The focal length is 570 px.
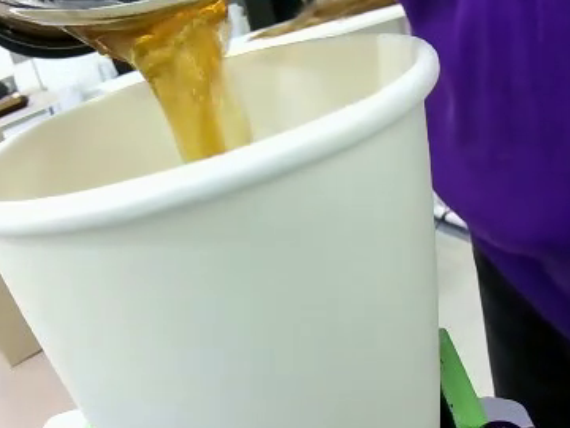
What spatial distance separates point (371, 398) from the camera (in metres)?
0.078

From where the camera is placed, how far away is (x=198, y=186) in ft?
0.184

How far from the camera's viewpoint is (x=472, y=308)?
1.686m

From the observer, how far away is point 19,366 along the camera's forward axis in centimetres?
39.8

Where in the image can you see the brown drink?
(189,80)

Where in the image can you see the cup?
[236,306]
